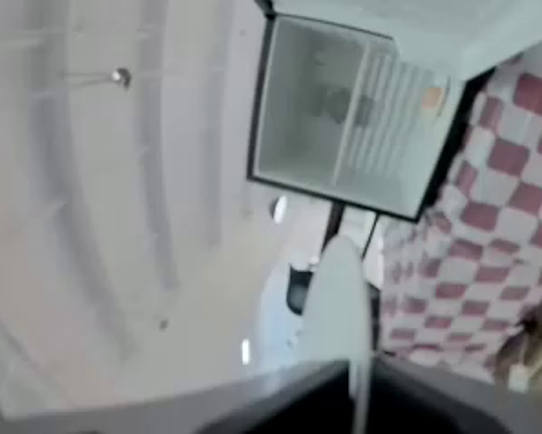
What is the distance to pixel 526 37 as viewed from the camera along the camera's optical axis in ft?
0.596

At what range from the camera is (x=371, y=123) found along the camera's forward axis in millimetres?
716

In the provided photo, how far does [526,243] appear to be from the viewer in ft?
1.360

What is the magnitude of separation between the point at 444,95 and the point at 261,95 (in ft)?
1.326

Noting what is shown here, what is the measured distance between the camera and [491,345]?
0.596 metres

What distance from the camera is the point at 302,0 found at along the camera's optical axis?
397 millimetres

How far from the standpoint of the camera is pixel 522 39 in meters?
0.188

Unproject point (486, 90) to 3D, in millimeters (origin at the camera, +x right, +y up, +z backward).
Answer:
(398, 257, -395)

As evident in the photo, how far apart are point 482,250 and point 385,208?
9.64 inches

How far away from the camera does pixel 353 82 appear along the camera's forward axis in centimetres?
68.2

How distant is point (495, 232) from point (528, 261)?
141mm

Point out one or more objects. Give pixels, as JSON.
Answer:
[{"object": "plate", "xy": [343, 316]}]

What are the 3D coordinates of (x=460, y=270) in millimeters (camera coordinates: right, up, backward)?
(424, -125, -516)

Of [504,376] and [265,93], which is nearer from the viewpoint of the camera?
[265,93]

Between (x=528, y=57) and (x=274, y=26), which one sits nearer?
(x=528, y=57)

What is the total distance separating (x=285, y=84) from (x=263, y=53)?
0.137 meters

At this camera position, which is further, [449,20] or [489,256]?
[489,256]

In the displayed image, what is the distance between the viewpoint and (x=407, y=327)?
2.146ft
